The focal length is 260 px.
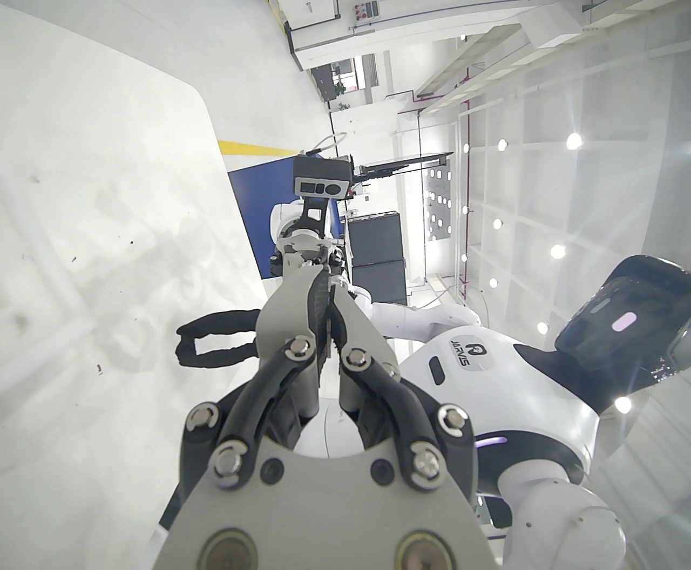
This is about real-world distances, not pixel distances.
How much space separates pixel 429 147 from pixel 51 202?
777.9cm

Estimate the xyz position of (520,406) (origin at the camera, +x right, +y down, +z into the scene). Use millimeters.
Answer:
(280, 174, 368)

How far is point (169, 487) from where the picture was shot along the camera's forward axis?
336 mm

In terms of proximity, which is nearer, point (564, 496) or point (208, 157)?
point (564, 496)

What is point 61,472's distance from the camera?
0.708 feet

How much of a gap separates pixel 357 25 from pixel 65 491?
6069 mm

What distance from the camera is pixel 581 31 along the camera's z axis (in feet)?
8.636

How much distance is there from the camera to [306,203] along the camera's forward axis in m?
0.345

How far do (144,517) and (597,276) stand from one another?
5356mm

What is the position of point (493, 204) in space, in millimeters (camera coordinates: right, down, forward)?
(3514, -1812, 5442)

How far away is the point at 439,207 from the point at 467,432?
23.733ft

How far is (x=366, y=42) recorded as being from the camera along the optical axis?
429.0cm

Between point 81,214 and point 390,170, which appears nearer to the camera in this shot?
point 81,214

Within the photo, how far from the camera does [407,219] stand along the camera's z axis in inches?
258.19

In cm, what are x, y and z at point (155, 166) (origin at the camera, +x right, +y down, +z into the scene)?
(-28.8, -20.1, 41.0)

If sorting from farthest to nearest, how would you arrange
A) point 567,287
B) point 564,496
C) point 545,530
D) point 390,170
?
1. point 567,287
2. point 390,170
3. point 564,496
4. point 545,530

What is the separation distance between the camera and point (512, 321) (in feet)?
17.825

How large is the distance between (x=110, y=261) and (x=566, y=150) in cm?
551.3

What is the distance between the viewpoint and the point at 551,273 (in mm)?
4337

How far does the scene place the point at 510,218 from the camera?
5.071 meters

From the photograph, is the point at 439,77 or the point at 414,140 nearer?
the point at 439,77

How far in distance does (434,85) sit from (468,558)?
8.128 meters

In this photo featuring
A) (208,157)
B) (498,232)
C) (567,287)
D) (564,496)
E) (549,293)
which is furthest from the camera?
(498,232)
